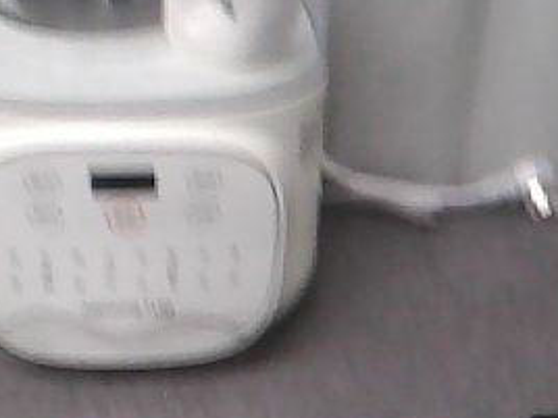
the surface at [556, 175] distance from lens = 28.2 inches
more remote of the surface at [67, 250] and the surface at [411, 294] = The surface at [411, 294]
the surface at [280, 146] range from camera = 18.9 inches
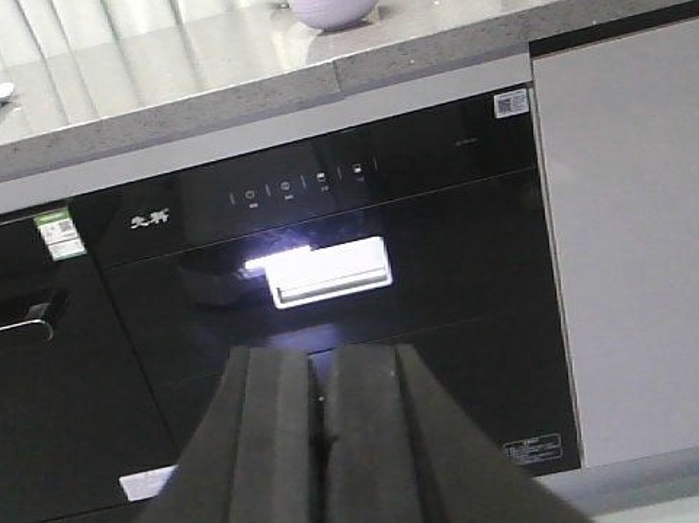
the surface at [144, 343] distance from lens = 40.1 inches
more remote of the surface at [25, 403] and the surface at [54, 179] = The surface at [25, 403]
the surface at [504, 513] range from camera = 2.9 inches
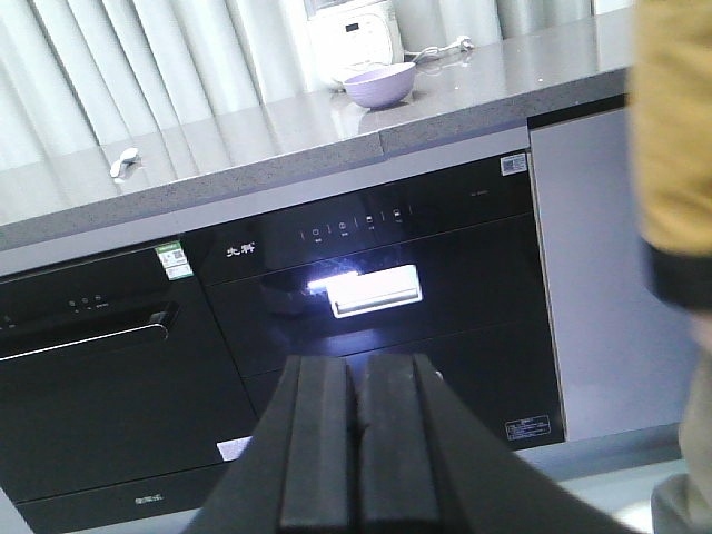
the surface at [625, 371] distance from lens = 41.2 inches
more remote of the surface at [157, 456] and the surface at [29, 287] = The surface at [157, 456]
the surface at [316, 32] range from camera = 49.1 inches
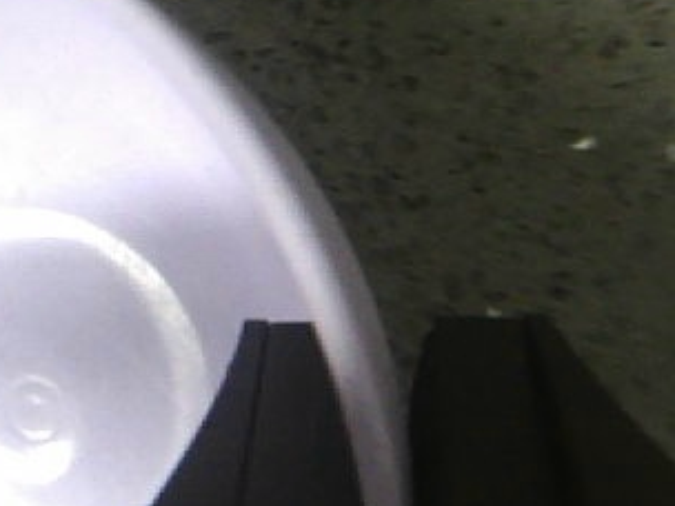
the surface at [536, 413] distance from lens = 4.0 inches
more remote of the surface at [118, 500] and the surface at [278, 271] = The surface at [118, 500]
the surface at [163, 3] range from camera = 6.5 inches
